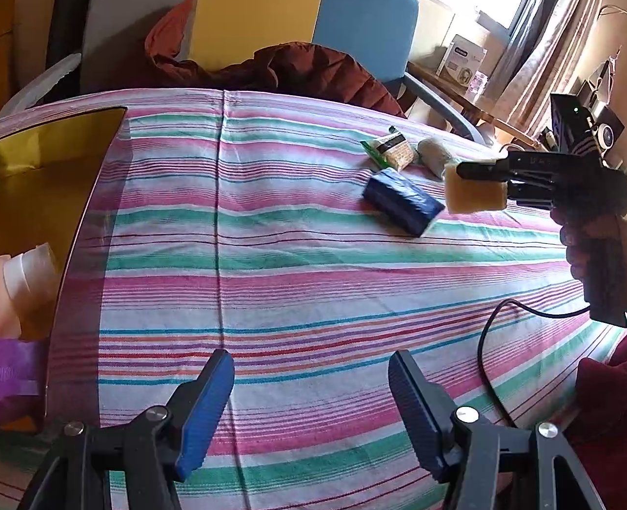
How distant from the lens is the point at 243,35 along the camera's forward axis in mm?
727

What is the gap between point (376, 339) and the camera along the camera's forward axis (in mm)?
186

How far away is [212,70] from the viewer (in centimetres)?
78.2

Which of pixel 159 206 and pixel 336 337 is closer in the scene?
pixel 336 337

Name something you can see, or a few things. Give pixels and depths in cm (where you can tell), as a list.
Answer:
- dark red jacket [297,74]: 56.8 cm
- black cable [481,340]
- gold-lined box [34,166]

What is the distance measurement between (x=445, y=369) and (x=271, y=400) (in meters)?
0.121

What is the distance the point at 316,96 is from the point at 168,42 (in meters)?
0.447

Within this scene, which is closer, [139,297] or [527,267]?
[139,297]

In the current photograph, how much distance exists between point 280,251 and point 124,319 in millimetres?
117

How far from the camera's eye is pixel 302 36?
2.552ft

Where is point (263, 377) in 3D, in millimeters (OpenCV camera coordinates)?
(-27, 67, 153)

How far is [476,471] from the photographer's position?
0.048 meters

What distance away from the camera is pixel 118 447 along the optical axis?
0.186 feet

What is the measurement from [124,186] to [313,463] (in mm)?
256

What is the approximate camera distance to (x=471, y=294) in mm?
246

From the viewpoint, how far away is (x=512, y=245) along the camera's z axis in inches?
13.41

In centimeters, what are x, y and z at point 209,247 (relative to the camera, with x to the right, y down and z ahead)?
(-7.4, -0.6, 20.3)

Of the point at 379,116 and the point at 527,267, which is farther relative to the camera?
the point at 379,116
